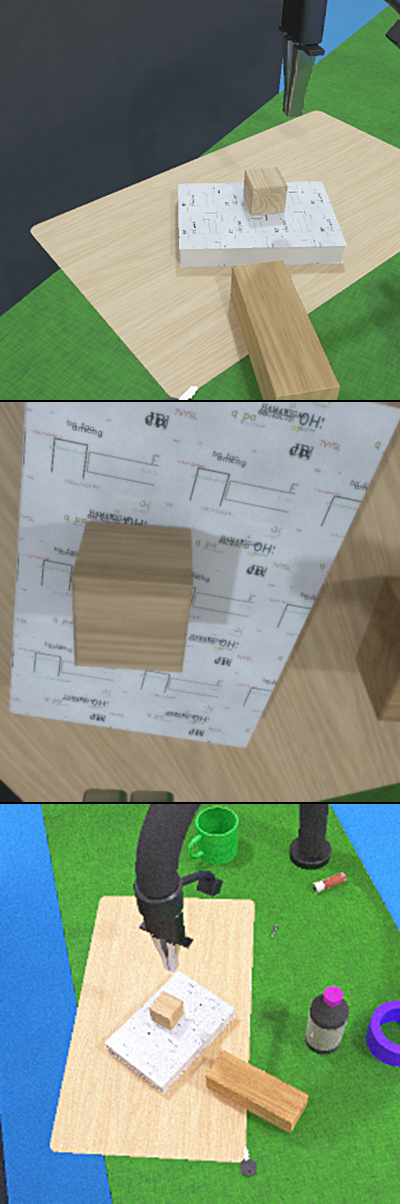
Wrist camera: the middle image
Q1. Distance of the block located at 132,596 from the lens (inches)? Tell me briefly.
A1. Along the camera's viewing axis, the block located at 132,596 is 8 inches out.

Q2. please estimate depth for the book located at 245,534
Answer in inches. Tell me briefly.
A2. Along the camera's viewing axis, the book located at 245,534 is 9 inches out.

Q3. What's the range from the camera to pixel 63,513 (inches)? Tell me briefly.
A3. Pixel 63,513 has a depth from the camera of 9 inches.

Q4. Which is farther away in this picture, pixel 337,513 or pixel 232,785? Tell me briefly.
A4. Given pixel 337,513 and pixel 232,785, the farther one from the lens is pixel 232,785.

